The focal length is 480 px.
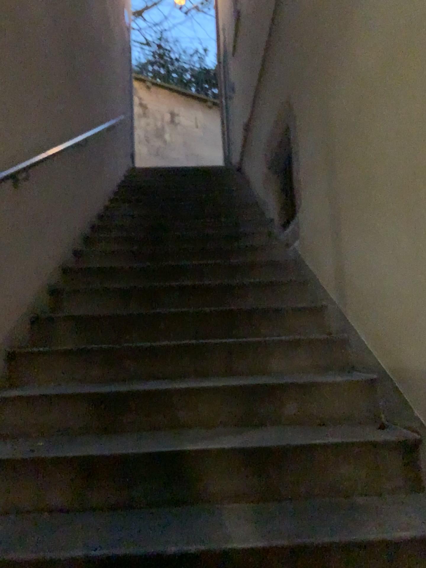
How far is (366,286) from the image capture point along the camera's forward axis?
6.57ft

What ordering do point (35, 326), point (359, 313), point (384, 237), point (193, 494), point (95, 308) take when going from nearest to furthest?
point (193, 494) < point (384, 237) < point (359, 313) < point (35, 326) < point (95, 308)

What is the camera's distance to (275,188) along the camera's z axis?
169 inches

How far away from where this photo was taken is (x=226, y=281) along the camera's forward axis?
10.3 ft

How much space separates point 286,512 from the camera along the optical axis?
57.0 inches

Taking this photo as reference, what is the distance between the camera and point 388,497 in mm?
1538

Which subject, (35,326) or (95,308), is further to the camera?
(95,308)

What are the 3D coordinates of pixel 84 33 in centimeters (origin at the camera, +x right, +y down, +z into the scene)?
(-105, -200, 390)

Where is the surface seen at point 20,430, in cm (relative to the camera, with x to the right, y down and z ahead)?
(-74, 58, 182)

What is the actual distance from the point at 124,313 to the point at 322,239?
1.19m

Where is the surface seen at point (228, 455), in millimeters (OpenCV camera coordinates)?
(56, 597, 1606)

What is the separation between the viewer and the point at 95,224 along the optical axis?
434 cm

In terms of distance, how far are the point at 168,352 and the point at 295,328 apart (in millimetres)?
693

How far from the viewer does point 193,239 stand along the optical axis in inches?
155

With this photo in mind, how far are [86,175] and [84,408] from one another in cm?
261

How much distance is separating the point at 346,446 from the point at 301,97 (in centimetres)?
211

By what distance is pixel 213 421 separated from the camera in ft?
6.15

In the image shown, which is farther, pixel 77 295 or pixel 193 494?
pixel 77 295

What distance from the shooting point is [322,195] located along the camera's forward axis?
263 centimetres

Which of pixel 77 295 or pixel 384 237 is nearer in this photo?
pixel 384 237

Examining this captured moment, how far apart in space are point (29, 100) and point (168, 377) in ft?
5.93

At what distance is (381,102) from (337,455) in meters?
1.27

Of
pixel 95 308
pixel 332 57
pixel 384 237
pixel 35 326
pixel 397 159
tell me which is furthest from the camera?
pixel 95 308
